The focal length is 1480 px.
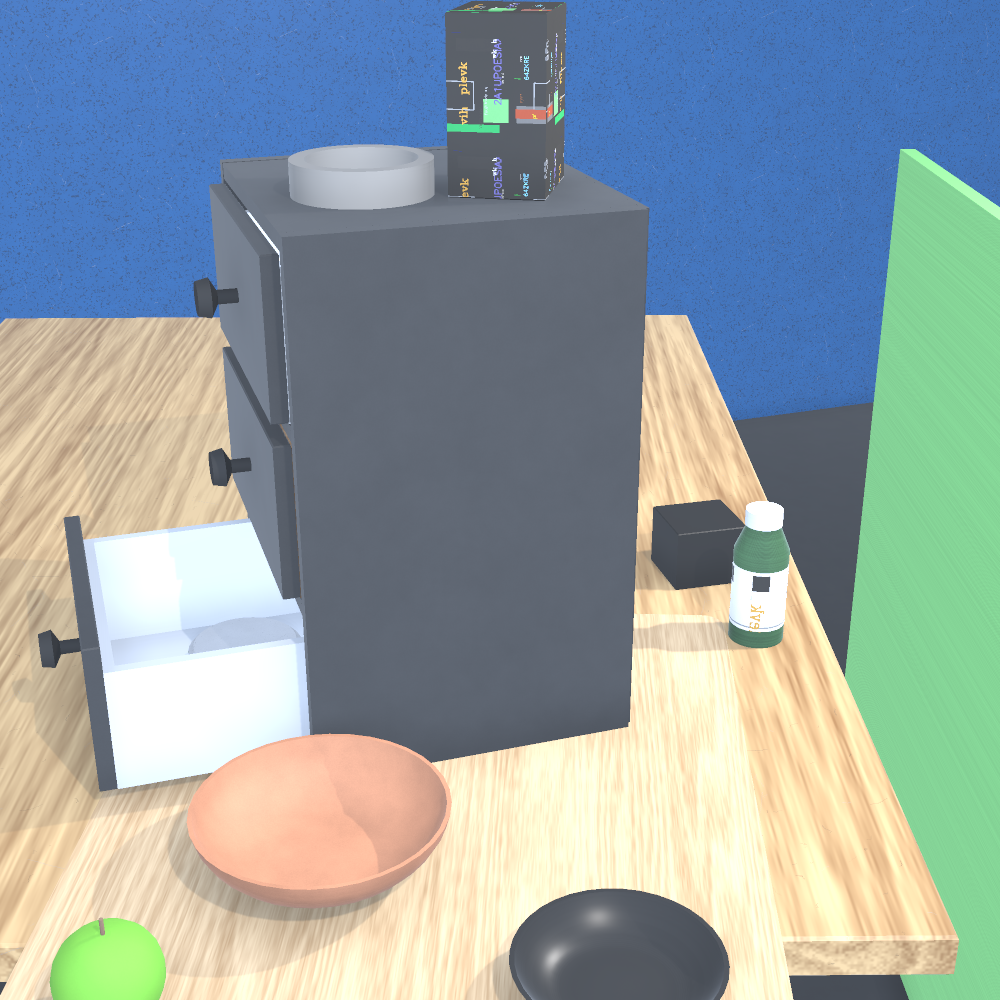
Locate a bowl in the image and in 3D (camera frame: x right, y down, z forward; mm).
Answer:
(319, 819), at (-120, 213, 984)

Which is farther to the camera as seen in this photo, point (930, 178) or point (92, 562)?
point (930, 178)

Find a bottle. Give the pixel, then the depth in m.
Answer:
(759,578), 1.177 m

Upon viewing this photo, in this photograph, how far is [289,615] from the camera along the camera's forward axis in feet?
4.020

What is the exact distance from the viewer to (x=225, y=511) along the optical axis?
1.456 m

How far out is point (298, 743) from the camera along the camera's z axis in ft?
3.293

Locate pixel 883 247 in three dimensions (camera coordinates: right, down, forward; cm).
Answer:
(102.4, -67.4, 394.0)

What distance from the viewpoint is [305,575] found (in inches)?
37.95

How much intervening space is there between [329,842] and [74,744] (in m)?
0.234

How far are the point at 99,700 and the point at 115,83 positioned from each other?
8.074 ft

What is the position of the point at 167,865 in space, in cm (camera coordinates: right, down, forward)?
(-21.3, 23.4, 94.6)

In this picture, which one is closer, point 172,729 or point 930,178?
point 172,729

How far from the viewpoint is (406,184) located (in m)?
0.948

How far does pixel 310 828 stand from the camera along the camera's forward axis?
97.5 cm

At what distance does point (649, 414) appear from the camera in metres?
1.704

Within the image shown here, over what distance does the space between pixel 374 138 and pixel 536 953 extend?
2.764 meters

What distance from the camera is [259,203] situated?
0.961 meters

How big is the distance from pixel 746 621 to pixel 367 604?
0.358 meters

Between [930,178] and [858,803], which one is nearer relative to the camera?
[858,803]
